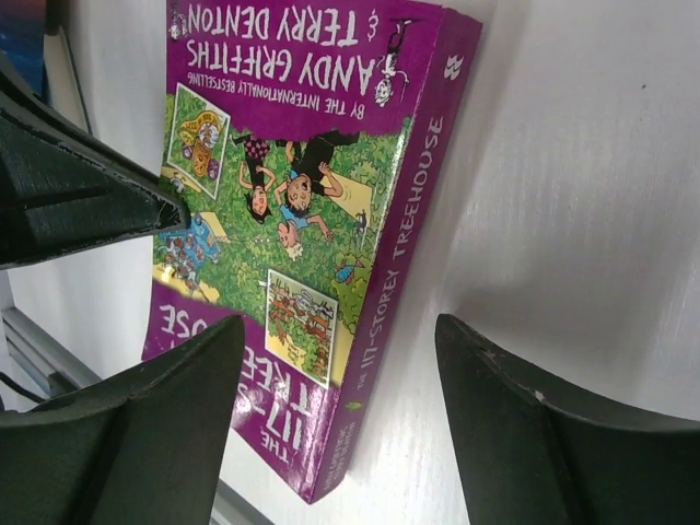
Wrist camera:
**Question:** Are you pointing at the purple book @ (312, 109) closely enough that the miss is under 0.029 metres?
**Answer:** no

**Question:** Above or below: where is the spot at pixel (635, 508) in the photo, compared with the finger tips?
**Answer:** below

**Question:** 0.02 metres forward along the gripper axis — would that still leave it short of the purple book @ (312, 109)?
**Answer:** yes

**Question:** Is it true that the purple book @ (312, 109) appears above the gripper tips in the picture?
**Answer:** yes

